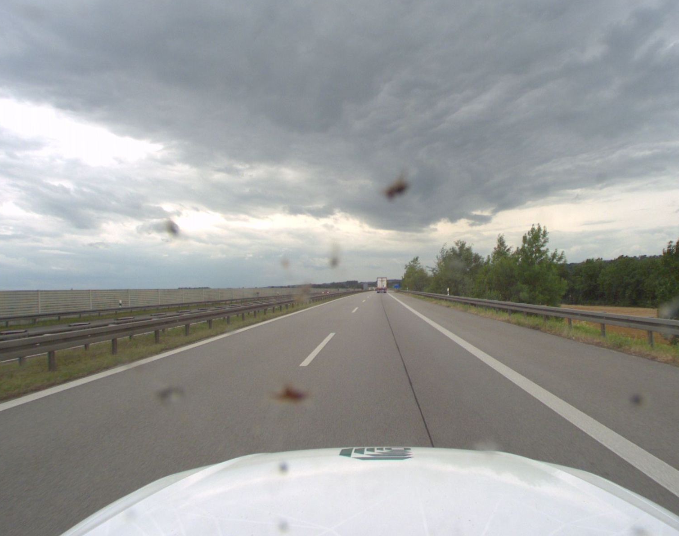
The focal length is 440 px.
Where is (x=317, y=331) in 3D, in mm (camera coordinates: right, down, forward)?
(-706, 2150, 15026)

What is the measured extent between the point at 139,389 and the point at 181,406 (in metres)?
1.44

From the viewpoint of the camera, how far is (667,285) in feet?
59.4

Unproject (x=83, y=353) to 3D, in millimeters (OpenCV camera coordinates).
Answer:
(-5830, 1966, 10449)

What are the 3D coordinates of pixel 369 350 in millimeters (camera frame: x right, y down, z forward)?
(741, 1913, 10119)

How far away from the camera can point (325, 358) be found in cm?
923

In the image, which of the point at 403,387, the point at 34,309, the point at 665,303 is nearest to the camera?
the point at 403,387

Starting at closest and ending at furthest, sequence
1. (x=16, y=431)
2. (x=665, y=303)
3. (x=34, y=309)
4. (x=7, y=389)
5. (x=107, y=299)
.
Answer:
(x=16, y=431) < (x=7, y=389) < (x=665, y=303) < (x=34, y=309) < (x=107, y=299)

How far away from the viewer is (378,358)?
9.17 metres

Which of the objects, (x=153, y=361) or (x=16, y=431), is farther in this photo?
(x=153, y=361)

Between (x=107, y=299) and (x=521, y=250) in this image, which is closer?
(x=521, y=250)

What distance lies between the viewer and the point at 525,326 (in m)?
14.9

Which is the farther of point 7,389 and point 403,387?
point 7,389

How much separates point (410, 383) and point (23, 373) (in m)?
6.93

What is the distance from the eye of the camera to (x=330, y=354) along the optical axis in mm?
9735

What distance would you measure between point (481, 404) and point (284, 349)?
246 inches

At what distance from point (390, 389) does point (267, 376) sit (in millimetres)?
2294

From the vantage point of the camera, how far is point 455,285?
152 ft

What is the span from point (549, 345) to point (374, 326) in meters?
7.19

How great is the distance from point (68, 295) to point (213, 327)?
21.3 meters

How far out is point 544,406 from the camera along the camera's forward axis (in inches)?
203

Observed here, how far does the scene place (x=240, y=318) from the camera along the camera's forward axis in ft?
70.3

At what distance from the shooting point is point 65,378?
775 cm
